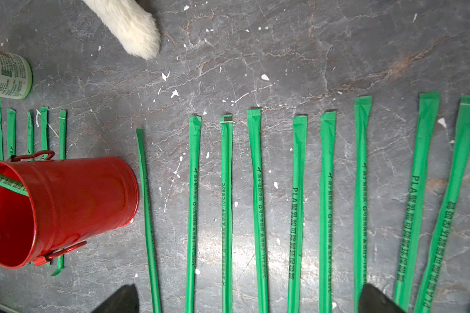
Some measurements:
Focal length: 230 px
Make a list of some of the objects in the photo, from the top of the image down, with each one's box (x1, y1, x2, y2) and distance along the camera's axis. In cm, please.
green paper straw packet: [394, 91, 439, 311], 19.1 cm
green paper straw packet: [6, 109, 16, 158], 37.3 cm

